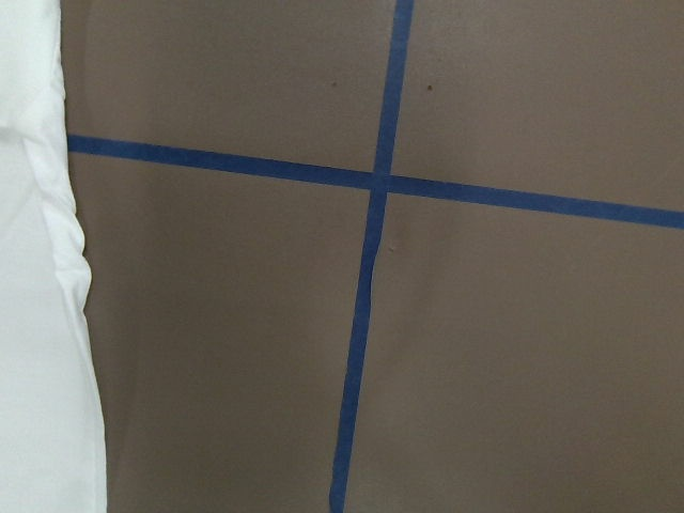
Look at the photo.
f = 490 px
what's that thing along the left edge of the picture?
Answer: it's a piece of white fabric with a wrinkled edge.
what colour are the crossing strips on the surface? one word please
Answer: blue
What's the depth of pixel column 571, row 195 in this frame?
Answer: 289 millimetres
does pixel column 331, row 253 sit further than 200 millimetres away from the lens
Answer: Yep
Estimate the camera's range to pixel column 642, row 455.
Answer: 302 millimetres
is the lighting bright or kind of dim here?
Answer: it's kind of dim, especially over the brown surface.
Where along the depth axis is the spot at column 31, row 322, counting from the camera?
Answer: 285 millimetres
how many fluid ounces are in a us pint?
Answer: there are 16 us fluid ounces in a us pint.
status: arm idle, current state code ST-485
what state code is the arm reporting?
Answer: ST-485
